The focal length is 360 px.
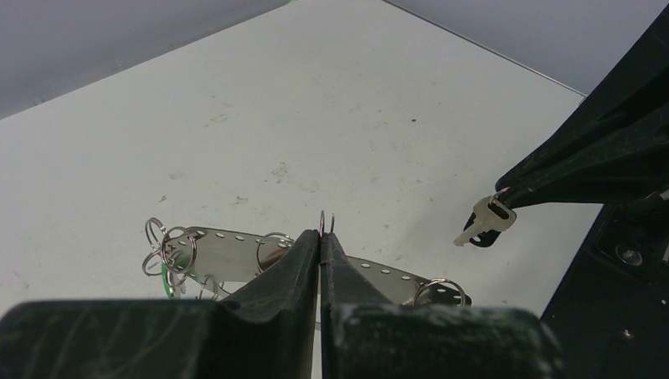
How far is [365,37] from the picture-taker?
732 millimetres

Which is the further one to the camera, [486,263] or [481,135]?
[481,135]

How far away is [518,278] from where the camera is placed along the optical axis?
1.375ft

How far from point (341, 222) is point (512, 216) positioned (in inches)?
9.74

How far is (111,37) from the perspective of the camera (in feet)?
2.013

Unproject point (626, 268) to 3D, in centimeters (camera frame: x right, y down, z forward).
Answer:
(35.2, 9.6, 43.0)

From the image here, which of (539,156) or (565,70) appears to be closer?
(539,156)

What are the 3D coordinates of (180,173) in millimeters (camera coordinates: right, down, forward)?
(-206, -21, 479)

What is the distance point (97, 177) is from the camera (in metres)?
0.466

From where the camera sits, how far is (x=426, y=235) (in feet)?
1.465

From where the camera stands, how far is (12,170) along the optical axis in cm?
46.3

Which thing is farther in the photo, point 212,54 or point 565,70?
point 565,70

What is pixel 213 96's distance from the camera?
1.918ft

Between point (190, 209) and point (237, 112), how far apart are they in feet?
0.623

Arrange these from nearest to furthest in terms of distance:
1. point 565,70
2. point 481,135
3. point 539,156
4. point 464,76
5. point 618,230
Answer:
point 539,156 < point 618,230 < point 481,135 < point 464,76 < point 565,70

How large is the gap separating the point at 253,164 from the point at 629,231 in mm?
503

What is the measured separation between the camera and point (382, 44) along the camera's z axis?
71.9cm

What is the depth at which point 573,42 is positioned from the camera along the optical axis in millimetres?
684

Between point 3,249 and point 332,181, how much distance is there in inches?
15.25

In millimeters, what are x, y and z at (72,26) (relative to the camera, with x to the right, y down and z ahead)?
(-410, -256, 561)

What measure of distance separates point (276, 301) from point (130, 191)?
1.488 feet

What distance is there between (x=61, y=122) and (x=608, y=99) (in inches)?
25.26

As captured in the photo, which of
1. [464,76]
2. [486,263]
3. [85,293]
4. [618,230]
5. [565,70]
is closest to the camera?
[85,293]
